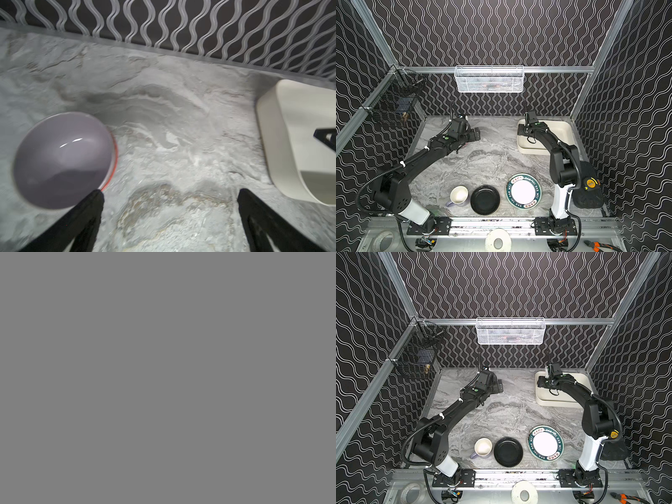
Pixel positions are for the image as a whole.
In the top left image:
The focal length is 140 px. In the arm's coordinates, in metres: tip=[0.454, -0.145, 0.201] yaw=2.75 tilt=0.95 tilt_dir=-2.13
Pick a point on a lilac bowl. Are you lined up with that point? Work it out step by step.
Lilac bowl: pixel (64, 159)
Where the gripper would land if lowered vertically: (146, 196)
Gap right in the image ≈ -0.136 m
Gap up in the image ≈ 0.052 m
Image right, in the arm's axes = (cos(yaw), sin(yaw)) = (cos(2.75), sin(2.75)) = (-0.924, 0.382)
Image up, in the arm's axes = (-sin(yaw), cos(yaw)) = (-0.382, -0.924)
Move = gap right * image right + gap up * image up = -0.136 * (-0.924, 0.382) + 0.052 * (-0.382, -0.924) = (0.106, -0.100) m
New position = tip + move = (0.454, -0.145) + (0.106, -0.100) = (0.560, -0.245) m
Length of the move = sqrt(0.106^2 + (-0.100)^2) = 0.146 m
Lined up (within 0.02 m)? 0.146 >= 0.02, so no
